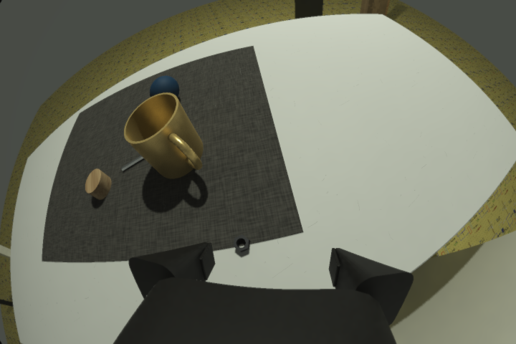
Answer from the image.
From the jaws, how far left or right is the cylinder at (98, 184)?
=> left: 28.1 centimeters
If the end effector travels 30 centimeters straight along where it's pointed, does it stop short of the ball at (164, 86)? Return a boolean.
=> false
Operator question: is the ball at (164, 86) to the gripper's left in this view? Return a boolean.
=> true
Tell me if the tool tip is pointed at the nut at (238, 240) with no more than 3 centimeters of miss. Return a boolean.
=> false
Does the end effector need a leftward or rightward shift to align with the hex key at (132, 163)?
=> left
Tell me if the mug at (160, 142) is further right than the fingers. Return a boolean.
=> false
